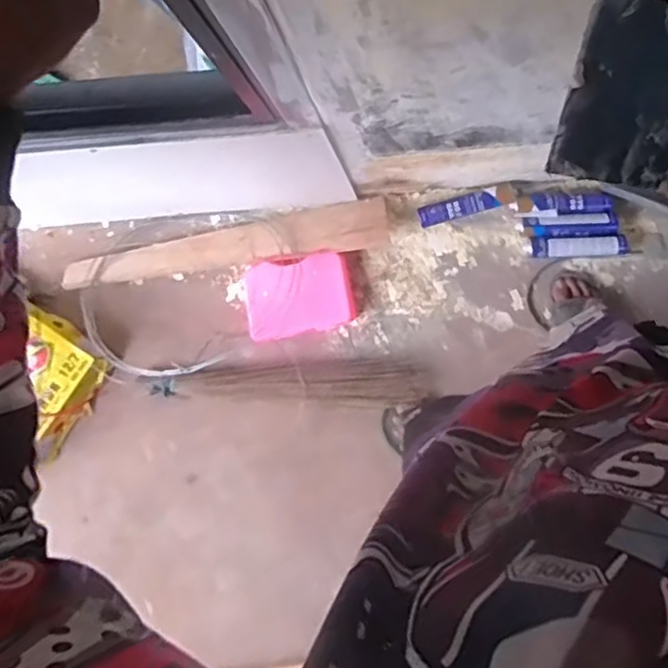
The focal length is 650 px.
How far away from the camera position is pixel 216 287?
1.495 meters

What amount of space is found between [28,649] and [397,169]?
3.506ft

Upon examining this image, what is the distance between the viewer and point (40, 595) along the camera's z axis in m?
0.304

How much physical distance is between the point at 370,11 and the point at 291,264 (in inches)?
33.04

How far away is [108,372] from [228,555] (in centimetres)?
44.4

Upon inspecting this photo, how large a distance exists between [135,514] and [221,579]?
0.221m

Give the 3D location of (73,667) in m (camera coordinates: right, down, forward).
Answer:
(-0.088, 0.112, 0.281)

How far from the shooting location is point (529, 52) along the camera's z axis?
26.34 inches

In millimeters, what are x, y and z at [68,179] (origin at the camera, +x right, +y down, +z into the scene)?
(-574, -352, 1488)

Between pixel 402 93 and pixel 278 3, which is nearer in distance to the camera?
pixel 278 3

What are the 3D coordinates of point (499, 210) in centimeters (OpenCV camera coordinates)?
(37.2, -27.7, 139.9)

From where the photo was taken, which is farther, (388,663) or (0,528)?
(0,528)

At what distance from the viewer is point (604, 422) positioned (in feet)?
1.341

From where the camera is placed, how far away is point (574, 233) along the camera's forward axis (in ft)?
4.454

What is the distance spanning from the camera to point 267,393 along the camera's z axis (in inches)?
57.64

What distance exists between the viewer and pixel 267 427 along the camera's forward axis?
4.848ft

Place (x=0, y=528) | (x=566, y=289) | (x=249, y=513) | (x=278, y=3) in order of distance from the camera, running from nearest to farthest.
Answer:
(x=0, y=528)
(x=278, y=3)
(x=566, y=289)
(x=249, y=513)

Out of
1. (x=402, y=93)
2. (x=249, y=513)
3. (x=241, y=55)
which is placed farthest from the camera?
(x=249, y=513)

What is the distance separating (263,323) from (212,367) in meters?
0.138

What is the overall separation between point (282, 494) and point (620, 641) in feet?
4.253

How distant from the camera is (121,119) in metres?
0.921

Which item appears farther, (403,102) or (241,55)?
(403,102)

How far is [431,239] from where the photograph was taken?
143.3cm
